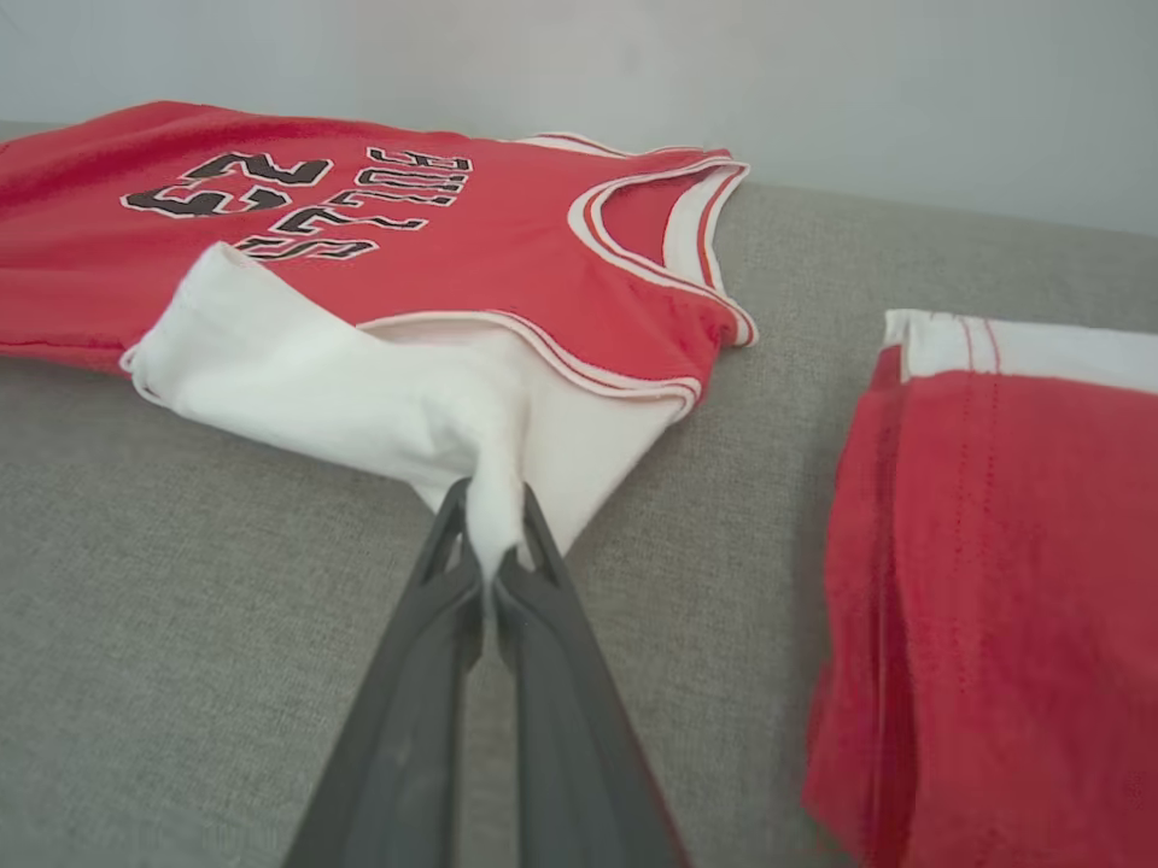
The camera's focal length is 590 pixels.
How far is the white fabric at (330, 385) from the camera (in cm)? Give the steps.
Actual span ≈ 12.3 cm
Edges: (162, 317), (607, 497)
Span in the image = √((607 - 162)² + (497 - 317)²) = 480 px
Depth = focal length × actual span / span in the image = 590 × 12.3 / 480 = 15.1 cm
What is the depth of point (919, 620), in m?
0.112
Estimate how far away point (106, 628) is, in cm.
15.9
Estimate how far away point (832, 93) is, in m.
0.369
